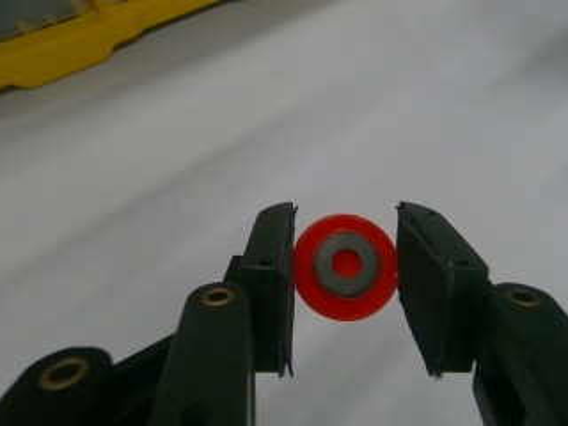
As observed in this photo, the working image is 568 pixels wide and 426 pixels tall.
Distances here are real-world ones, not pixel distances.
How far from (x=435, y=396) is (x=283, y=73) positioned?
21.3 cm

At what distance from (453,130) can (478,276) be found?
0.651ft

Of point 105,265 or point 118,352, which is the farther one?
point 105,265

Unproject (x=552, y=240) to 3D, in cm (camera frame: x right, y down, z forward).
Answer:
(14.7, 1.5, 20.2)

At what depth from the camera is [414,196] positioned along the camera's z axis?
0.702 feet

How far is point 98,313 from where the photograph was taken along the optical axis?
0.172m

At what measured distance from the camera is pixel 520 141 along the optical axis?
0.240 metres

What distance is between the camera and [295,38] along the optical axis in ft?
0.942

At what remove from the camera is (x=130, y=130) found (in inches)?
9.07

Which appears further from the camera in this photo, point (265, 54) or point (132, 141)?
point (265, 54)

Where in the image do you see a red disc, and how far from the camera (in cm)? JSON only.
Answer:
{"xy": [347, 267], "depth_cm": 9.0}

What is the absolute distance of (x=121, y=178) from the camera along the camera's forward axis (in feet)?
0.695

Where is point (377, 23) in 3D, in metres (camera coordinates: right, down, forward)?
(0.074, -0.151, 0.302)

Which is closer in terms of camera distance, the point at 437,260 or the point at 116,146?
the point at 437,260

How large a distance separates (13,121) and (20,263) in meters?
0.096

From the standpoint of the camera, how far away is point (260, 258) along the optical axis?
0.258ft

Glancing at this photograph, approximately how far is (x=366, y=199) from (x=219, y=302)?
154 mm

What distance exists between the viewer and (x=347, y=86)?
26.1cm
